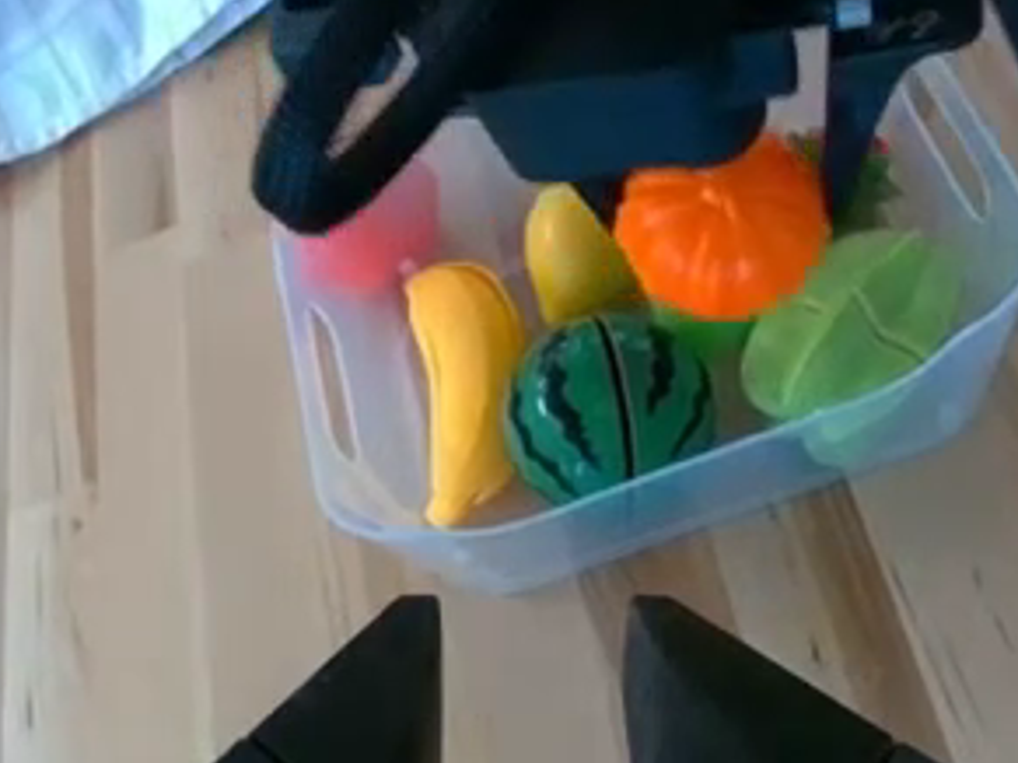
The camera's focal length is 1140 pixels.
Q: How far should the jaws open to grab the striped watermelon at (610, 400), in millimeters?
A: 61
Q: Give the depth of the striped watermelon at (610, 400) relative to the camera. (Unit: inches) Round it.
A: 13
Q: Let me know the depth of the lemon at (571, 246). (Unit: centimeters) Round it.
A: 36
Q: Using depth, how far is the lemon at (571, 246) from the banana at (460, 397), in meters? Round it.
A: 0.06
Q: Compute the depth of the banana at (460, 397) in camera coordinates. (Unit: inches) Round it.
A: 14
